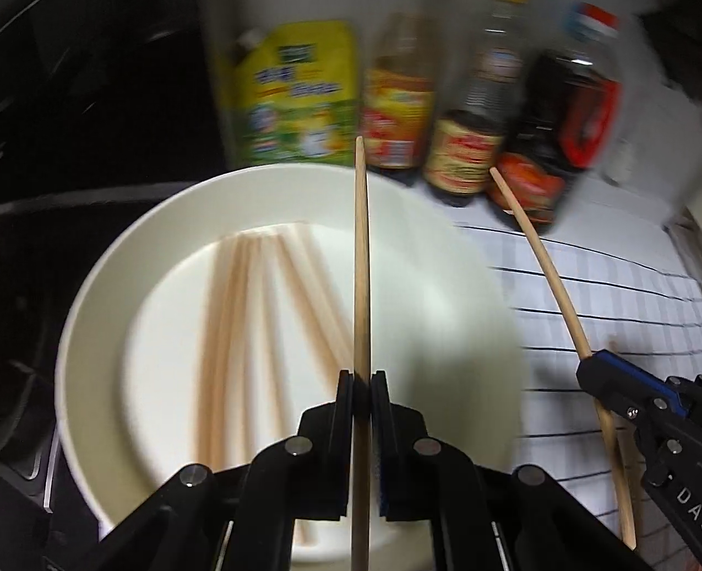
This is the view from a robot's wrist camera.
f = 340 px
The yellow-green pouch near x=297, y=92 has a depth from the camera of 31cm.
The surface at x=449, y=481 has a depth from the camera of 6cm.
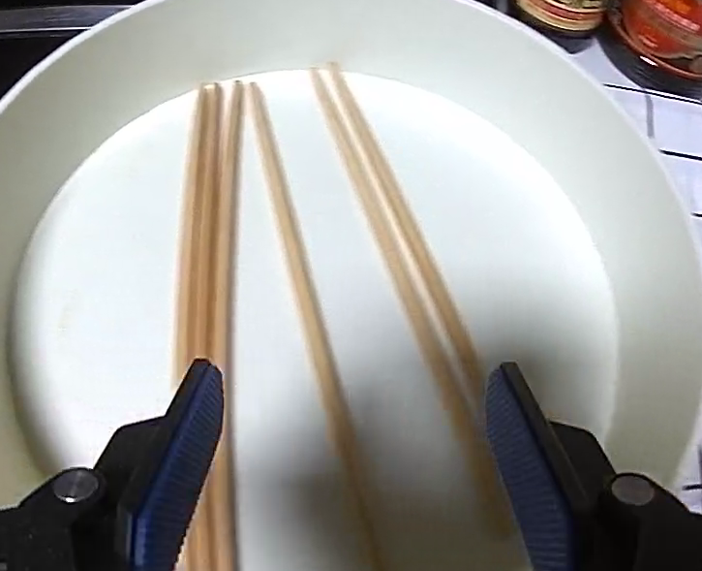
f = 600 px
The surface at x=202, y=433 has a depth from the camera of 11cm.
The surface at x=15, y=174 has a depth from the camera of 22cm.
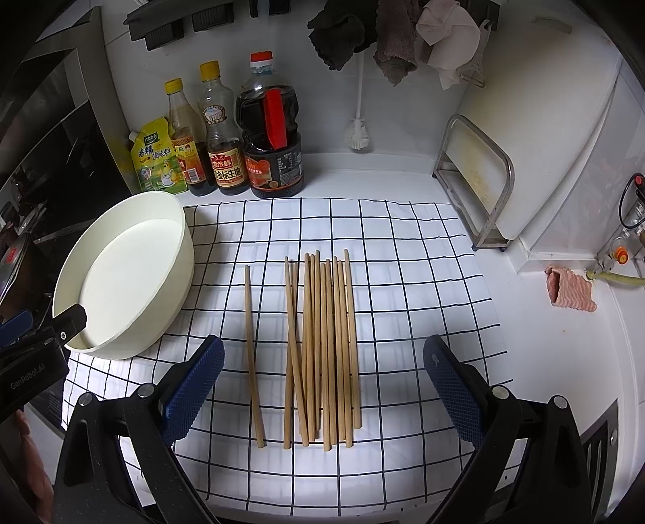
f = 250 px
The checked cloth near x=403, y=282 has a depth from the camera of 32cm.
The surface at x=397, y=429 has a depth from the camera of 22cm.
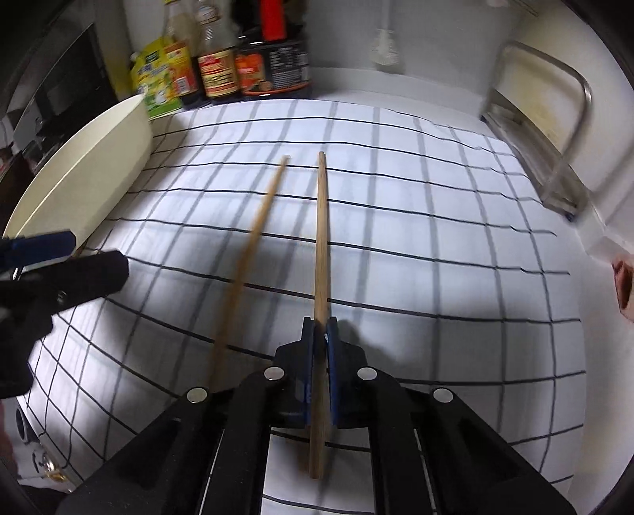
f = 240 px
The surface at x=262, y=176 has a depth from the camera of 19cm.
The surface at x=242, y=92 has a depth from the camera of 29cm.
